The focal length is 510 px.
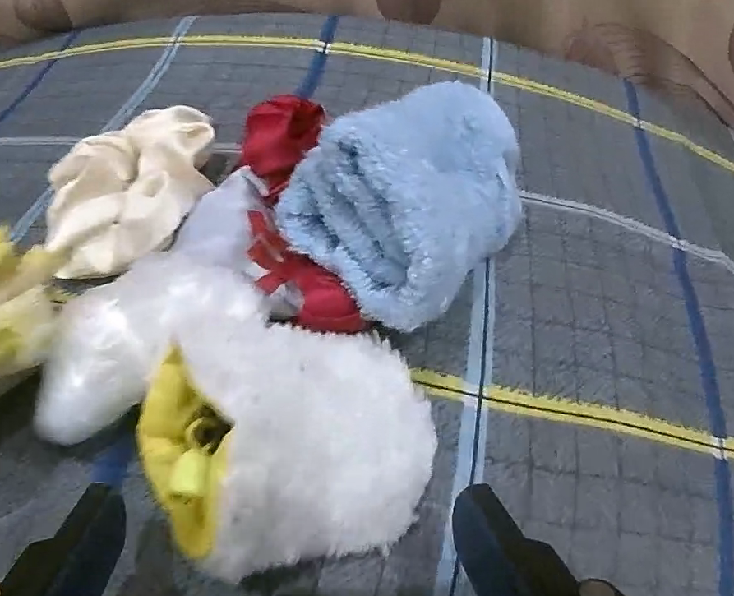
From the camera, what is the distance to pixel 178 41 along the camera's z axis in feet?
0.991

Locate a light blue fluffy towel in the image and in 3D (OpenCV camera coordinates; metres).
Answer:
(408,201), at (0.010, -0.023, 0.121)

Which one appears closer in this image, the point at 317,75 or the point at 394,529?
the point at 394,529

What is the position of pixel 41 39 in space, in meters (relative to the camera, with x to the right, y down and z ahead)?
(-0.263, -0.234, 0.327)

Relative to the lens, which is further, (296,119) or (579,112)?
(579,112)

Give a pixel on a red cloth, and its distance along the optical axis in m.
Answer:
(284,136), 0.177 m

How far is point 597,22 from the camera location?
0.963 ft

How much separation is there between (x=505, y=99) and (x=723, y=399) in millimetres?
200

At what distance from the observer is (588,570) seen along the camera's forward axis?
124 millimetres

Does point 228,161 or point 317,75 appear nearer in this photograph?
point 228,161

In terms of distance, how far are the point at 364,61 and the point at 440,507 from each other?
10.20 inches

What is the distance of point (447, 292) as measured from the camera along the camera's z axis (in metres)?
0.136

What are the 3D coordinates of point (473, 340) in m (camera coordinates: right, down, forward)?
(0.037, 0.014, 0.175)

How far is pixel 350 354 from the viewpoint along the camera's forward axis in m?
0.132

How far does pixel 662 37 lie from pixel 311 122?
28.6 cm

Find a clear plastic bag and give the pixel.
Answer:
(120, 341)

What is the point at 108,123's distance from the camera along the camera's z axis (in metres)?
0.254

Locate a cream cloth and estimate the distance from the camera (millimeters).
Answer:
(128, 185), 180 millimeters

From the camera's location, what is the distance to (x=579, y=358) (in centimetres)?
17.4

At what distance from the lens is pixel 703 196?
25.4 cm

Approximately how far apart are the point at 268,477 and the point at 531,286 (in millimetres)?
137
